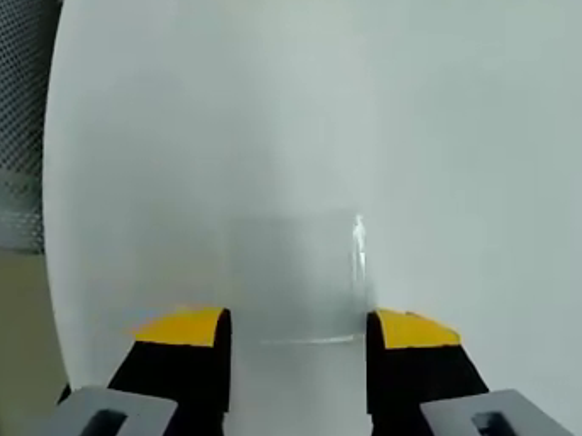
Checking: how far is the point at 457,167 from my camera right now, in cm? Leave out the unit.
14

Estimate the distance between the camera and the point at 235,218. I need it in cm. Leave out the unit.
14

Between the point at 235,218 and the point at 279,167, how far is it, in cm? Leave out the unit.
3

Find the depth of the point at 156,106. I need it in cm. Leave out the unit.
14

